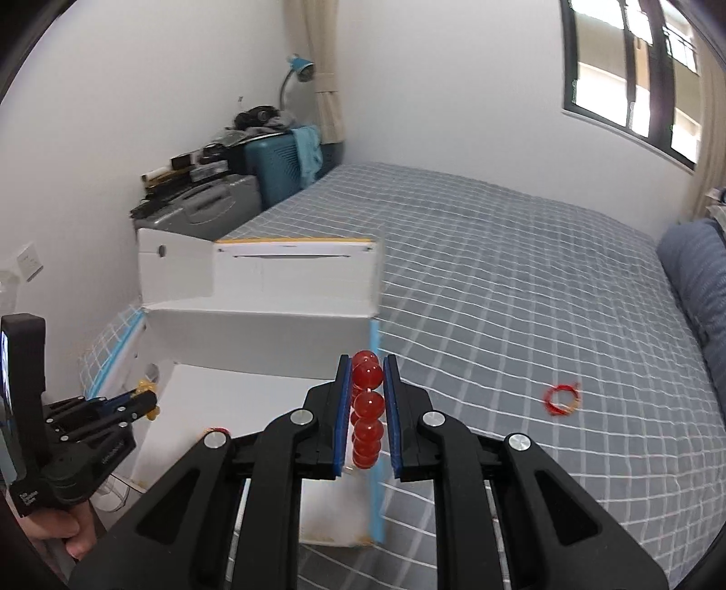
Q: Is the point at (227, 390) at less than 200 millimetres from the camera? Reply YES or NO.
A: NO
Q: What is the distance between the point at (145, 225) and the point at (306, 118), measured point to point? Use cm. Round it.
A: Around 90 centimetres
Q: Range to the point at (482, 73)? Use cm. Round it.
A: Around 77 centimetres
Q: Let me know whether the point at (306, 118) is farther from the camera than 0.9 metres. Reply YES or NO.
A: YES
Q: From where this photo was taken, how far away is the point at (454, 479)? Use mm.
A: Around 50 millimetres
